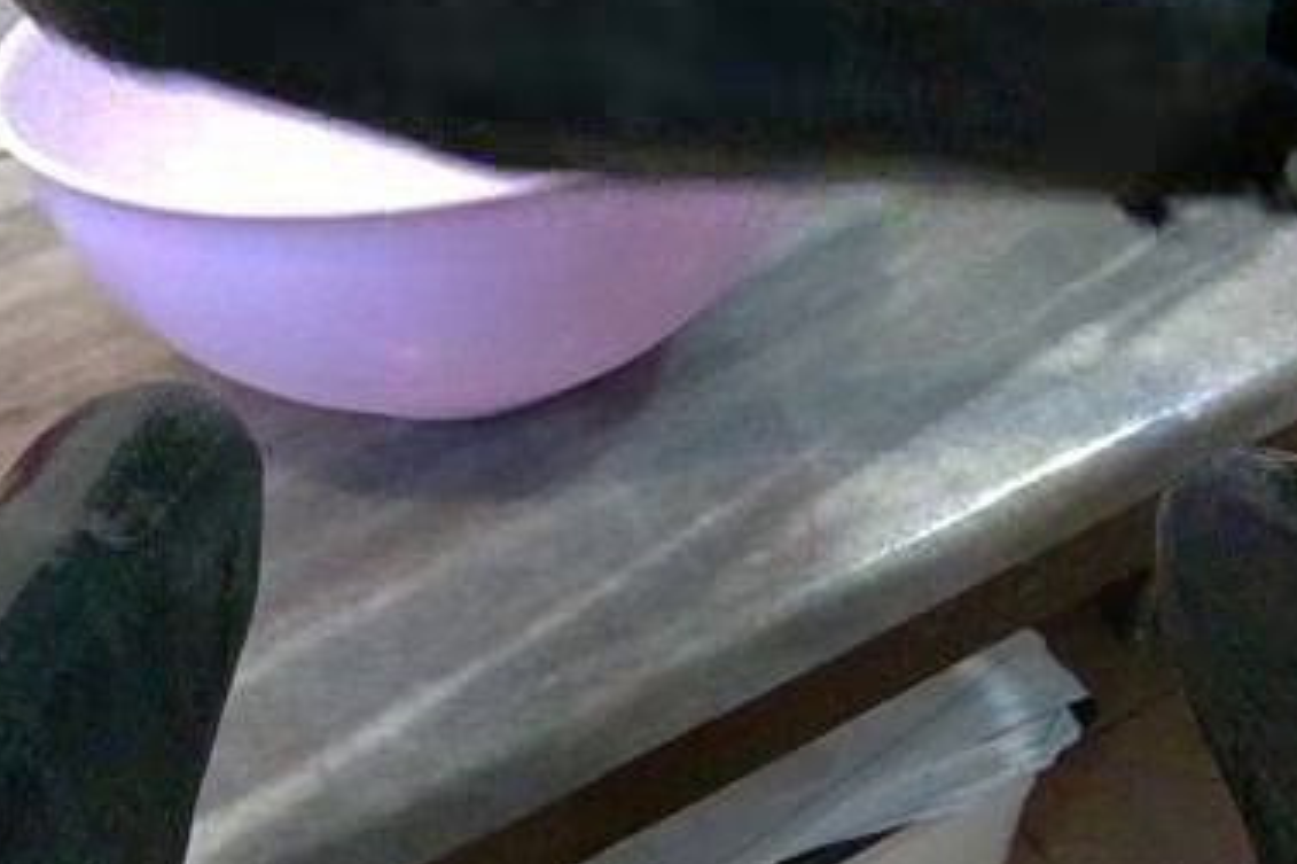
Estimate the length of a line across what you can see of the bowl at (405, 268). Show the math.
Actual size ≈ 10.4 cm
Opposite edges: (29, 182), (676, 331)
Size in the image = √((676 − 29)² + (331 − 182)²) = 664 px
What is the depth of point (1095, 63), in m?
0.069
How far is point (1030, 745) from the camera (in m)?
0.756
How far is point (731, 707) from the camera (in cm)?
20.7
